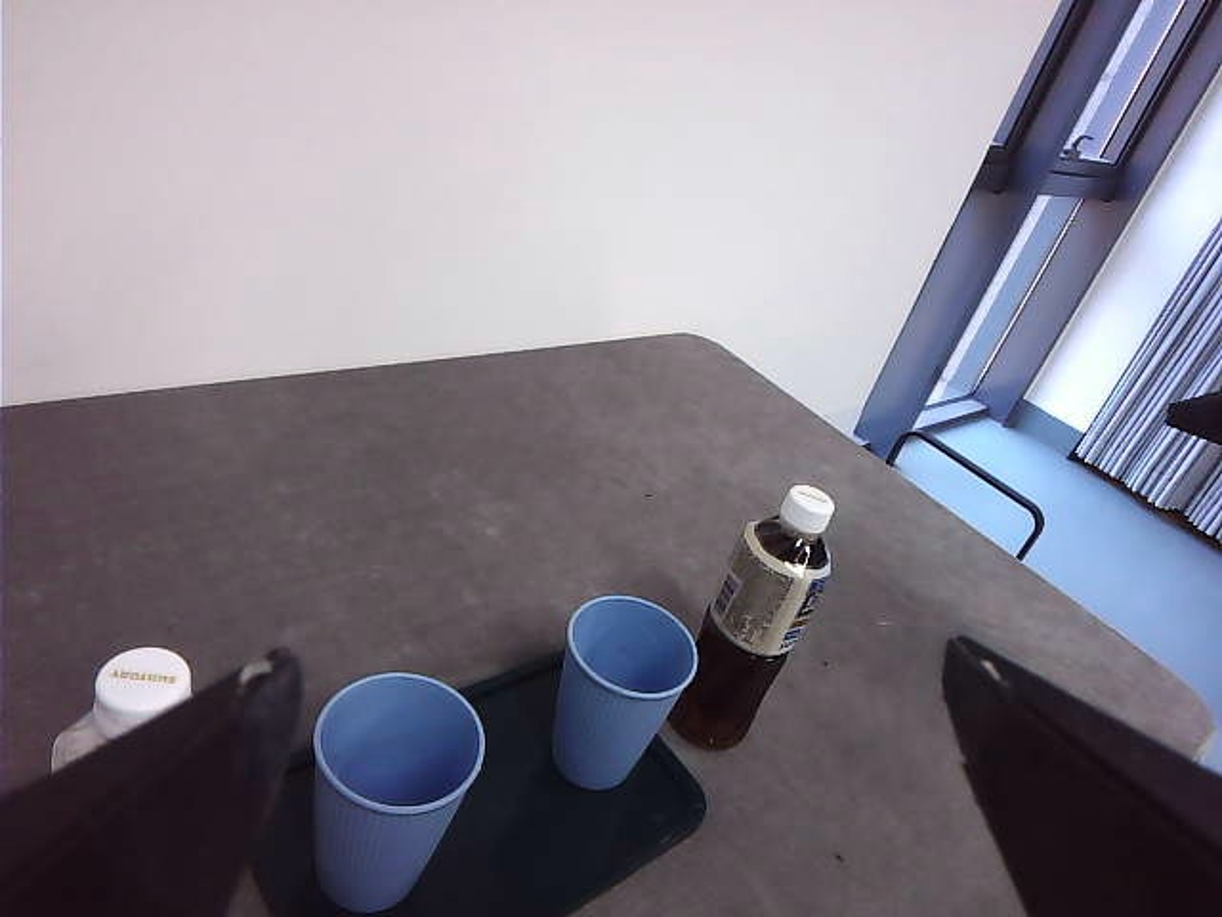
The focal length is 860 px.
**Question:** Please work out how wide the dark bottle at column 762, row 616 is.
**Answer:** 6.4 cm.

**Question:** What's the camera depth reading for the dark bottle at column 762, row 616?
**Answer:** 57.1 cm.

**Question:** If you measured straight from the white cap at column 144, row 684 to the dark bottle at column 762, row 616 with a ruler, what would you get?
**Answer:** 37.2 cm.

